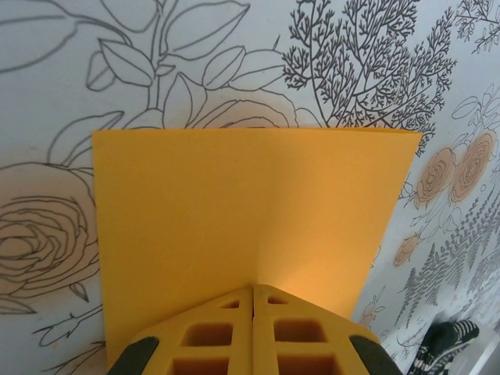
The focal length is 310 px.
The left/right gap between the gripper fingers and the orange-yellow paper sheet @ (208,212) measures 10 millimeters to the left.
